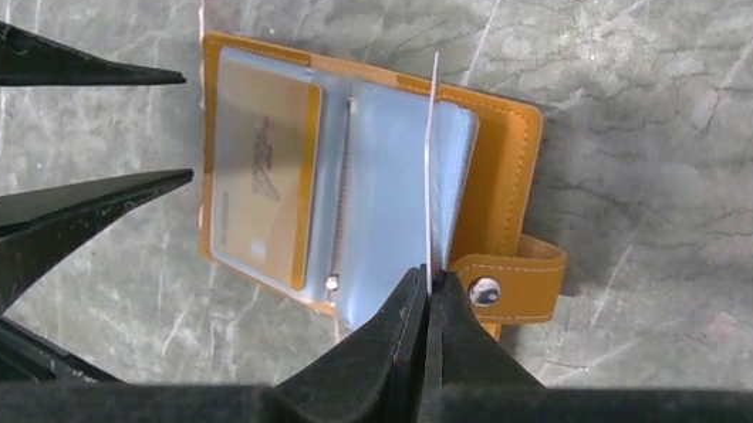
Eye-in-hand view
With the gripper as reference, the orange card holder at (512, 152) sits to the right.
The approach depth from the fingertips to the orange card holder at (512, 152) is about 5.1 cm.
